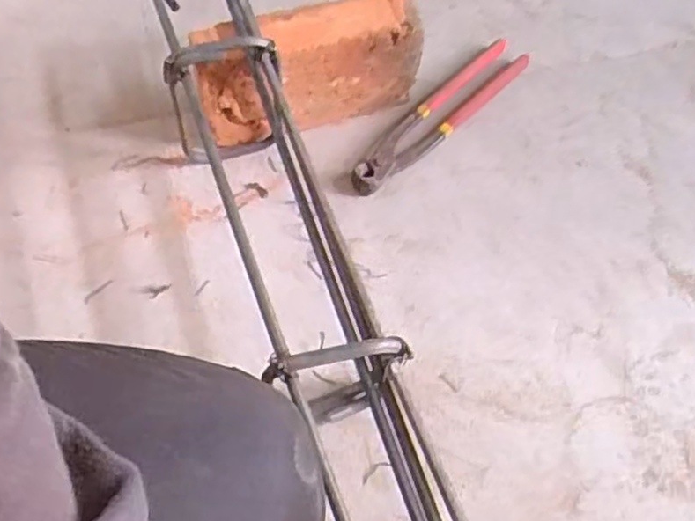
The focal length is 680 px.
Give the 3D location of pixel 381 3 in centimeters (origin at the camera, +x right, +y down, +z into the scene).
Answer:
(2.8, -21.2, 56.0)

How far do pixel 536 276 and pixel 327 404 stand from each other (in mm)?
202

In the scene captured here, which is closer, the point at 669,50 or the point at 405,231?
the point at 405,231

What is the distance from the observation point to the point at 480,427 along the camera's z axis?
0.50 metres

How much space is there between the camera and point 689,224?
585 mm

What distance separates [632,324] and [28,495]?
1.521ft

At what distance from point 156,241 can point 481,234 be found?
272mm

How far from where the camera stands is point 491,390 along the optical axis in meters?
0.51

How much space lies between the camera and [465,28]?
67.5 centimetres

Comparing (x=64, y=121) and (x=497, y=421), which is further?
(x=64, y=121)

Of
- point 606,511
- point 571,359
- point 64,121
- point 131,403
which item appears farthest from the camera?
point 64,121

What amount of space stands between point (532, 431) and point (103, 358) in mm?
321

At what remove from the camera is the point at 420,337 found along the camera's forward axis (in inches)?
20.84

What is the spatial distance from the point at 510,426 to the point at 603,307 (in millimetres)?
127

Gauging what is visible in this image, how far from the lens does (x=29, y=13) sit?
0.68 meters

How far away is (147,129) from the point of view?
0.61 meters

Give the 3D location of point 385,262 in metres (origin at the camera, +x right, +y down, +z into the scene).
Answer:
(0.031, 0.002, 0.559)

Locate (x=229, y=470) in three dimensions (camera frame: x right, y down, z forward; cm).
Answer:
(-5.1, 9.0, 28.9)

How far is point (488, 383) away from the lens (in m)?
0.52

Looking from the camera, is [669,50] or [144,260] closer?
[144,260]

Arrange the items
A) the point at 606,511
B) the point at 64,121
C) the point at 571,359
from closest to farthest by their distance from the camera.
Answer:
the point at 606,511, the point at 571,359, the point at 64,121

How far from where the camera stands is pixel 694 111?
0.64 metres

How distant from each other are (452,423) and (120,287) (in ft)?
0.92
